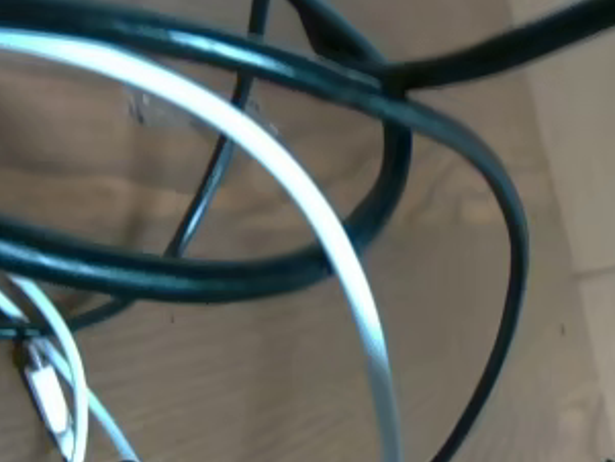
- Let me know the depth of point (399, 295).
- 13.8 in
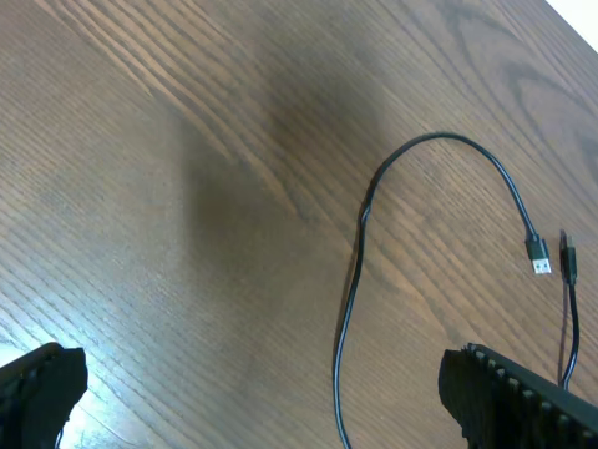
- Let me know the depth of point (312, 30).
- 13.2 in
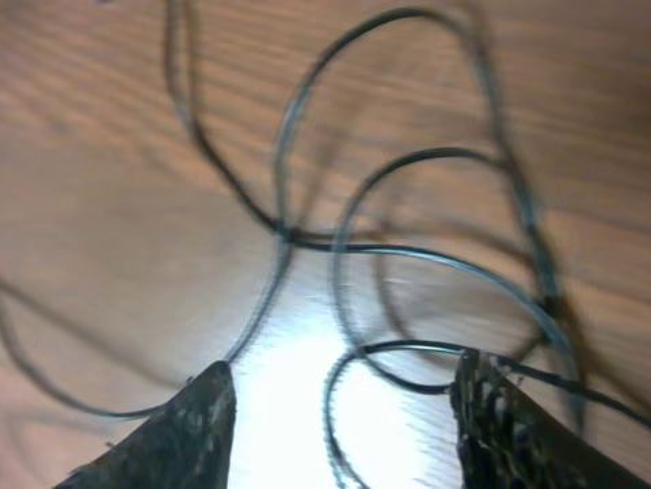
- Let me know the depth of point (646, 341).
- 7.7 in
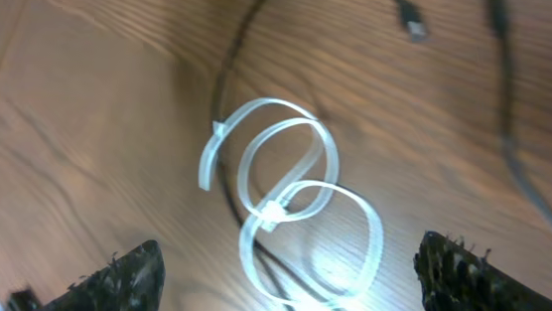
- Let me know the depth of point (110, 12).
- 18.2 in
